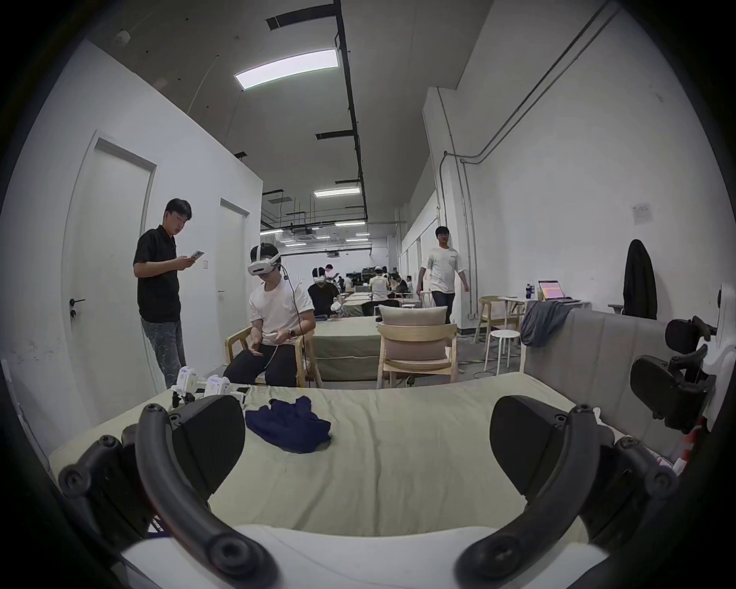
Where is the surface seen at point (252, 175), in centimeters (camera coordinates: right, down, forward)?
(-204.2, -211.6, 311.2)

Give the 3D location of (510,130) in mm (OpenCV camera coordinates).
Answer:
(2089, -2423, 2139)

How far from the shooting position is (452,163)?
339.4 centimetres

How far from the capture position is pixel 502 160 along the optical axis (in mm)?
2603

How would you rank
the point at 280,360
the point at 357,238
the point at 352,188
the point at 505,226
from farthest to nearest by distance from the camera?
the point at 357,238 → the point at 352,188 → the point at 505,226 → the point at 280,360

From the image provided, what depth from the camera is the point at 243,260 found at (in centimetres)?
315.9

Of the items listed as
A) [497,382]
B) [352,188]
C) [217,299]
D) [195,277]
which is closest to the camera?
[497,382]

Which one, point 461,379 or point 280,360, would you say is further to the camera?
point 461,379

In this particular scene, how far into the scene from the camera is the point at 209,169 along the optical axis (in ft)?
6.572

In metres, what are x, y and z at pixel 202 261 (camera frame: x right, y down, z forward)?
(-1.986, -0.408, 2.112)

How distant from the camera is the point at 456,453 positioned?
49.9cm

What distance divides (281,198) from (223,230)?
6.690 m

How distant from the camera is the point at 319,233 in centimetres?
779.6

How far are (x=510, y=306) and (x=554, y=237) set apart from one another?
3.429ft

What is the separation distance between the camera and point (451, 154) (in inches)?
131.35

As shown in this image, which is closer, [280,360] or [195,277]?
[280,360]

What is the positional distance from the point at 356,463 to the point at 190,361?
2.284m

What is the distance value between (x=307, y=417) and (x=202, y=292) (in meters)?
2.344

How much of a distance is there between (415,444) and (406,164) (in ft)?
26.940

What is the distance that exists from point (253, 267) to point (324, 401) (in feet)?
2.896

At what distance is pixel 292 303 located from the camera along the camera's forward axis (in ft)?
4.396

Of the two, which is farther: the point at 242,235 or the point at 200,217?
the point at 242,235

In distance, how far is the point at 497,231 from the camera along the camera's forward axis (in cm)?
316.7
